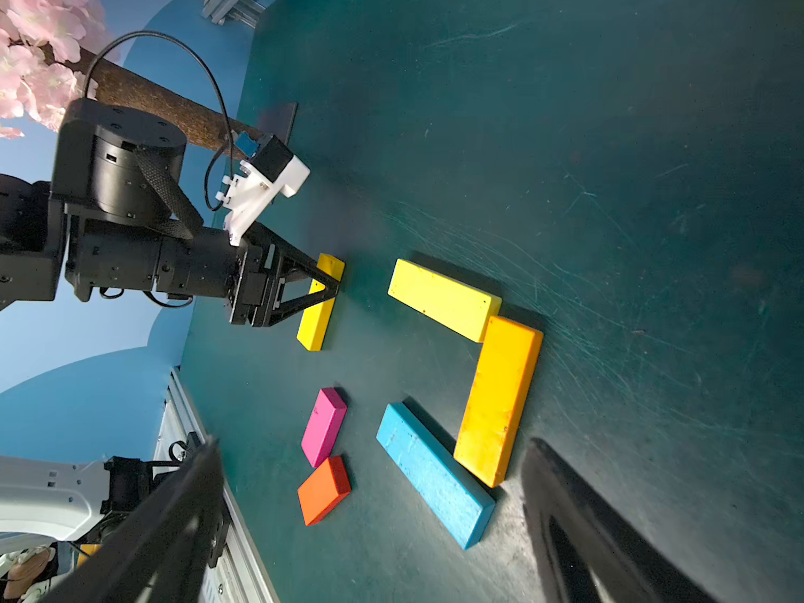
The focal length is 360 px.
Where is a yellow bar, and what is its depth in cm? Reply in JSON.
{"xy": [508, 359], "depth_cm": 21.0}
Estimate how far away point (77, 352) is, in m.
0.70
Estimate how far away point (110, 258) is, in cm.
26.1
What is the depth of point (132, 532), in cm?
6.6
